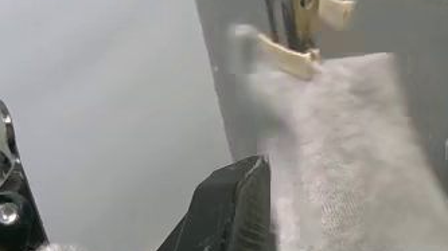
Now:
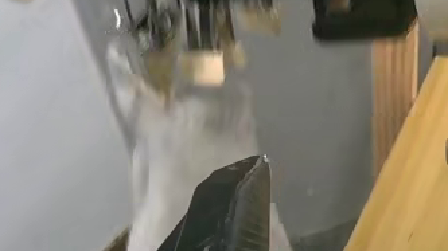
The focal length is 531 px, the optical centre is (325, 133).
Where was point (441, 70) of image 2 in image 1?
out of view
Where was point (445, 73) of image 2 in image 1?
out of view
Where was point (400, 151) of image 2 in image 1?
out of view
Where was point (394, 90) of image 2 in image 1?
out of view
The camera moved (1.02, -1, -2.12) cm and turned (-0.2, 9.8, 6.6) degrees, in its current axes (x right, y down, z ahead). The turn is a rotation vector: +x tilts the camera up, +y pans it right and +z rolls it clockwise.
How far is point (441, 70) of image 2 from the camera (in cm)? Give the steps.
Same point in image 1: out of view, so can't triangulate
Depth by eye ~ 54.2 cm
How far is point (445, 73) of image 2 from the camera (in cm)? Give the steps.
Same point in image 1: out of view, so can't triangulate
Depth by eye ~ 53.7 cm
